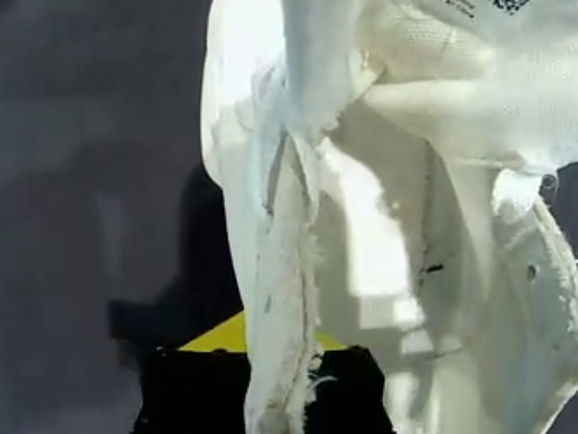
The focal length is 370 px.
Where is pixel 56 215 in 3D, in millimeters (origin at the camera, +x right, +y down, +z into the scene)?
(-114, 2, 156)

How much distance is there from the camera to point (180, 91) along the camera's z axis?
16.6 cm

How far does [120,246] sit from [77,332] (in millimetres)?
50

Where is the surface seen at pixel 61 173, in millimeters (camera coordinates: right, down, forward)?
(-113, -19, 158)

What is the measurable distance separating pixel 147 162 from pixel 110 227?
3.5cm

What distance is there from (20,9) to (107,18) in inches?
3.00

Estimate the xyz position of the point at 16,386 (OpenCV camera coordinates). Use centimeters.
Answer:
(-14.3, 9.8, 14.4)

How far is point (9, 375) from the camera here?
0.144m

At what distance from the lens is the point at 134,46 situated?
0.547 ft

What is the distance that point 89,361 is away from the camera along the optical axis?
0.150 m

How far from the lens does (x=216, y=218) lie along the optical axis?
0.161 m

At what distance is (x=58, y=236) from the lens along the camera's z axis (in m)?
0.155

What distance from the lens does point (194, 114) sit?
0.165 metres

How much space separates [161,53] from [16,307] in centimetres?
15.5

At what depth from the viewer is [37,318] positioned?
0.490 ft

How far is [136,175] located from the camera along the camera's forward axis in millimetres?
161

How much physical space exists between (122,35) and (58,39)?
4.4cm

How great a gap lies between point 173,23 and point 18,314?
0.176m
